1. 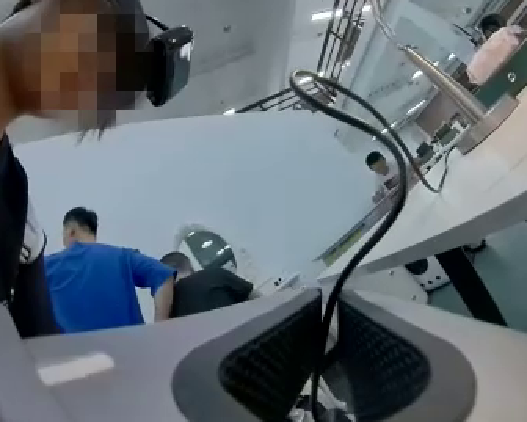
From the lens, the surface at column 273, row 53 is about 17 feet away.
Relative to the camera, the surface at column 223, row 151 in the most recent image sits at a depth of 8 feet.
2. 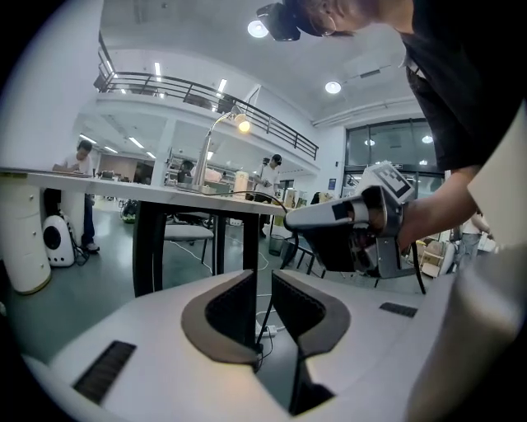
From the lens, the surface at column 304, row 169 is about 15 feet away.
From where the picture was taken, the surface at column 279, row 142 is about 12 feet away.
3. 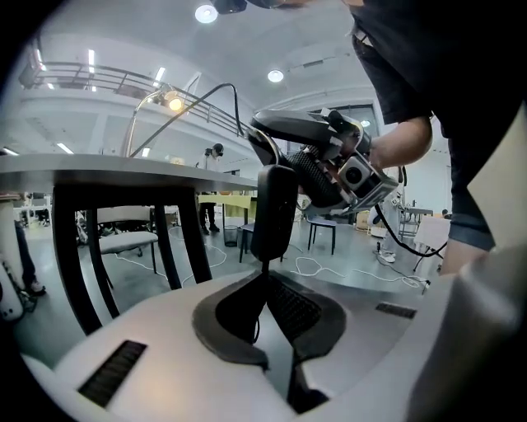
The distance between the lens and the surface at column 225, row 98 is 11 feet.
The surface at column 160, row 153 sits 11 feet from the camera.
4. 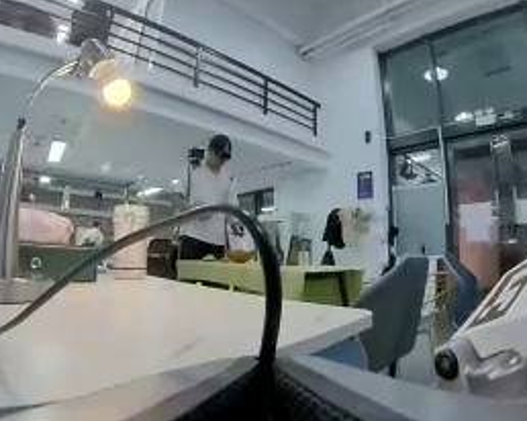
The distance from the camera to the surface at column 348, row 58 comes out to 17 feet.
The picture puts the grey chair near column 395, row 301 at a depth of 3 feet.
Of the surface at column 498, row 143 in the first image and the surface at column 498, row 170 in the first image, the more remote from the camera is the surface at column 498, row 143 in the first image.
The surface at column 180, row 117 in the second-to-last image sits 7 feet from the camera.
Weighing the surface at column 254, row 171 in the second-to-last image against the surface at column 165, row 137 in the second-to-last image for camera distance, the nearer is the surface at column 165, row 137 in the second-to-last image.
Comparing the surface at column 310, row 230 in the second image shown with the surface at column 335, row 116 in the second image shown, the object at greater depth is the surface at column 335, row 116 in the second image shown.
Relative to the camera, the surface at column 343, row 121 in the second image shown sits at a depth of 12 feet.
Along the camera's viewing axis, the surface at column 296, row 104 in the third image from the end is 13 feet out.
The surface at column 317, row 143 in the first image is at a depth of 8 feet.
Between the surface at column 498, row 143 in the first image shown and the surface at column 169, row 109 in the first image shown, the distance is 23 feet.
